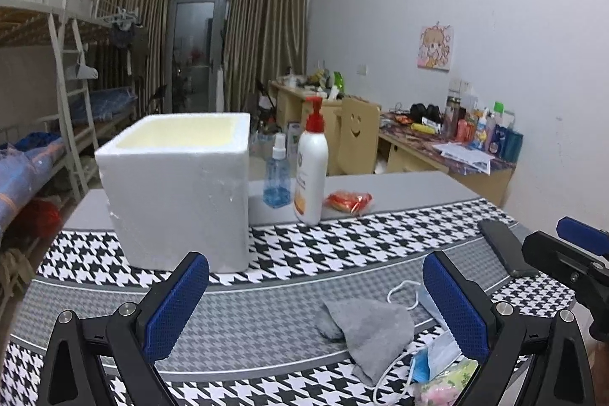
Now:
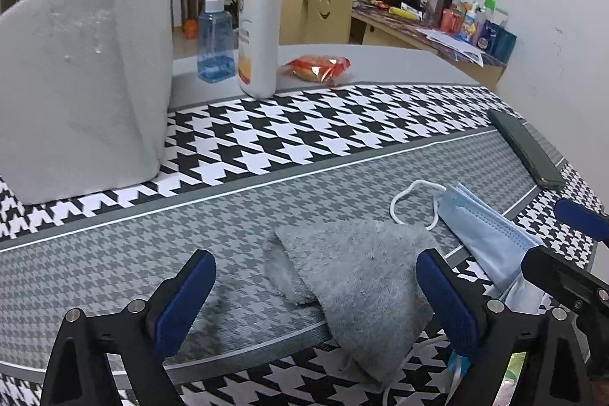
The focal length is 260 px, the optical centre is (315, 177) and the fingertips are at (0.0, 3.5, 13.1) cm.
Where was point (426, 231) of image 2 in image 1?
[409, 309]
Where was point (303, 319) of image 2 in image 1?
[334, 349]
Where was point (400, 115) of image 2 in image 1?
[404, 236]
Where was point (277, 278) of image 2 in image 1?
[321, 326]
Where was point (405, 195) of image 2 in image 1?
[397, 289]
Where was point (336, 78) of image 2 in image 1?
[362, 210]
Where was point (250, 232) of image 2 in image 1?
[306, 305]
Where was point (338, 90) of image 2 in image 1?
[362, 219]
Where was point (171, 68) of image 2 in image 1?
[247, 194]
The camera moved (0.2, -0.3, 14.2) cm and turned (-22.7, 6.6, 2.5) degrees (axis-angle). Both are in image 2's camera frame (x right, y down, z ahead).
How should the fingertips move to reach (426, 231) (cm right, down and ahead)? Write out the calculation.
Same point in image 1: (409, 309)
Lens distortion: too large to triangulate
Estimated depth ≈ 13.5 cm
Right of the camera ≈ 6.3 cm
Down from the camera ≈ 3.0 cm
From the fingertips = (right, down, depth) - fingertips = (6.3, 3.0, 13.5) - (0.0, 3.5, 13.1) = (6.3, -0.5, 0.4) cm
Between the fingers? no
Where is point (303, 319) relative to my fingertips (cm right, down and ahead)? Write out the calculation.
Same point in image 1: (334, 349)
Lens distortion: too large to triangulate
Estimated depth ≈ 12.3 cm
Right of the camera ≈ -0.6 cm
Down from the camera ≈ 7.5 cm
From the fingertips = (right, down, depth) - fingertips = (-0.6, 7.5, 12.3) - (0.0, 3.5, 13.1) = (-0.6, 4.0, -0.8) cm
Between the fingers? no
